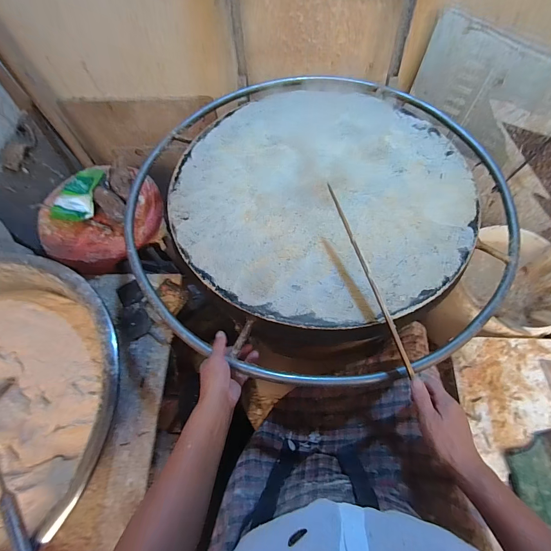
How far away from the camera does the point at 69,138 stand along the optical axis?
3.666ft

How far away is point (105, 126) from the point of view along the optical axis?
112.4 centimetres

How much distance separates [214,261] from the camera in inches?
22.86

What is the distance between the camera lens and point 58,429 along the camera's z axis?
583 millimetres

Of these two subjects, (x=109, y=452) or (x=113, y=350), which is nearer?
(x=113, y=350)

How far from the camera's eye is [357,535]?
268 mm

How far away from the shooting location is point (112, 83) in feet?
3.38

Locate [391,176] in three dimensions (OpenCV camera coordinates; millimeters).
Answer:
(250, -210, 655)

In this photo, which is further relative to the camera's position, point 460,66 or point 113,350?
point 460,66

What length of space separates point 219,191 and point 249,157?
0.12 metres

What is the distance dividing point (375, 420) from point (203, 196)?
56.6 cm

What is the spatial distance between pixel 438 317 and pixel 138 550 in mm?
709

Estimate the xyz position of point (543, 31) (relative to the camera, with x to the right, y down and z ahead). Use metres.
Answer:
(0.739, -0.670, 0.837)

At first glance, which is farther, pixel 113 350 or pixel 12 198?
pixel 12 198

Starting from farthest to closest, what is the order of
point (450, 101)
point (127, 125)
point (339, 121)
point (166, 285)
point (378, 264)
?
point (127, 125) > point (450, 101) > point (166, 285) > point (339, 121) > point (378, 264)

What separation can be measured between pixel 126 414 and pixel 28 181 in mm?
796

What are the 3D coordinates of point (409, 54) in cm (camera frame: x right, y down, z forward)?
(39.7, -65.0, 90.9)

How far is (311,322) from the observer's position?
51.6 cm

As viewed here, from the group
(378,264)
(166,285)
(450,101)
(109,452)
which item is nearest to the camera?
(378,264)

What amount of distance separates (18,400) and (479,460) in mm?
793

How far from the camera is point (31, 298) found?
713 mm

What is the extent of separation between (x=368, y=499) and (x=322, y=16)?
3.554ft

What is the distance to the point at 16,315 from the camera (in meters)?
0.71
